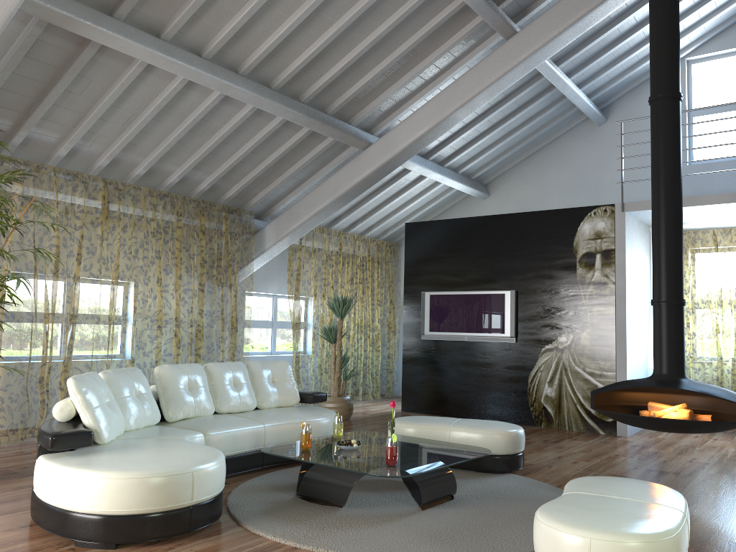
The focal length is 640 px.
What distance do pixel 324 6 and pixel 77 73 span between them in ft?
7.09

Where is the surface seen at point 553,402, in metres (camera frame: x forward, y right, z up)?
(7.50, 2.19, -1.48)

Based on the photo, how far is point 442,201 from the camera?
10.2 metres

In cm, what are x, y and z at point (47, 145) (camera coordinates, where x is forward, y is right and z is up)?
(595, -299, 122)

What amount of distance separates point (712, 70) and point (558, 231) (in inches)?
129

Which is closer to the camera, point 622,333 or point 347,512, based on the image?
point 347,512

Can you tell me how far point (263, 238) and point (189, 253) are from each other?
456 centimetres

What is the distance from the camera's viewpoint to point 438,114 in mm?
6880

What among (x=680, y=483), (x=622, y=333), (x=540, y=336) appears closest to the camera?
(x=680, y=483)

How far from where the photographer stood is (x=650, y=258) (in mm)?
8134

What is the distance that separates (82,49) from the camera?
16.6ft

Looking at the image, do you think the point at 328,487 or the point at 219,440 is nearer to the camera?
the point at 328,487

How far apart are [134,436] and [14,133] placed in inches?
126

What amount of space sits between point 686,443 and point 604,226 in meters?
2.50

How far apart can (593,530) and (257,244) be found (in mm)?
6450

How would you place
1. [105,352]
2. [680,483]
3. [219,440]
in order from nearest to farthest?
[219,440] → [680,483] → [105,352]

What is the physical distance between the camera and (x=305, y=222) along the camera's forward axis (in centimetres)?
792

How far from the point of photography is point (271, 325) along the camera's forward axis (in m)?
9.75

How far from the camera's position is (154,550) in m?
3.11

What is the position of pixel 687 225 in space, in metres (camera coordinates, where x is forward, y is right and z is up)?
(7.94, 3.98, 0.63)

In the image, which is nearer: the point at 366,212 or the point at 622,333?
the point at 622,333

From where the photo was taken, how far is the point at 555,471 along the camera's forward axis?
5.16 meters

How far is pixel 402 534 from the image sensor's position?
340 centimetres
